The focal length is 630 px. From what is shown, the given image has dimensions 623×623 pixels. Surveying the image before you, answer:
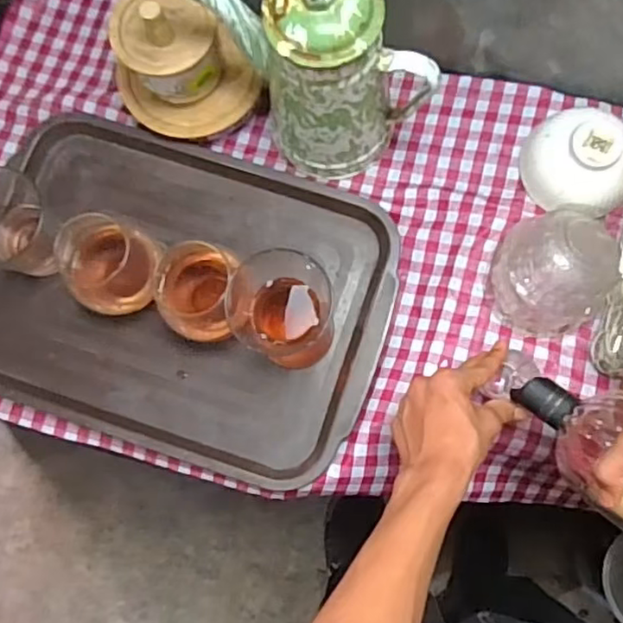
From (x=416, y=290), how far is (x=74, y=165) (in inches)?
15.20

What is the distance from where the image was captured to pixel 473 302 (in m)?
0.609

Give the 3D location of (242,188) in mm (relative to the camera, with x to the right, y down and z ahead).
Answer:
(-71, -130, 673)

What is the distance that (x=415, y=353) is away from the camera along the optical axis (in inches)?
24.19

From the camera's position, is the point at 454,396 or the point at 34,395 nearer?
the point at 454,396

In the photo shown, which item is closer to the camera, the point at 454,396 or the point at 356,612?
the point at 356,612

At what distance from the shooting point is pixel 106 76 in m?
0.703

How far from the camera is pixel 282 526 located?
4.152 feet

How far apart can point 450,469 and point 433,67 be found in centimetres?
32.4

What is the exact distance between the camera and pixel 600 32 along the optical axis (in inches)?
21.93

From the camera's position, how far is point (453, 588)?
1.177 meters

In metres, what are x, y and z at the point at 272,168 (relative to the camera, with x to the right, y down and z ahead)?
(-0.039, -0.152, 0.675)

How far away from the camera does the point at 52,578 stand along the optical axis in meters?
1.253

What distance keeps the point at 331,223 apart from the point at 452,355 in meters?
0.185

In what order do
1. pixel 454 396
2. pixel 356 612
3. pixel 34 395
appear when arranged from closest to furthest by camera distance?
pixel 356 612
pixel 454 396
pixel 34 395

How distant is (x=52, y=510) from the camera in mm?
1287

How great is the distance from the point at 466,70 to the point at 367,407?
0.372 meters

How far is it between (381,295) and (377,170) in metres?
0.140

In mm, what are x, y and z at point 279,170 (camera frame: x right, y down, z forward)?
(-32, -150, 674)

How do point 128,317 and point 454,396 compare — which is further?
point 128,317

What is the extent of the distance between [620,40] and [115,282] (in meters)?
0.526

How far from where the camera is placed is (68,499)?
50.36 inches

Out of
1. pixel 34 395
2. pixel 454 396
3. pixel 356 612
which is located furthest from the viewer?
pixel 34 395
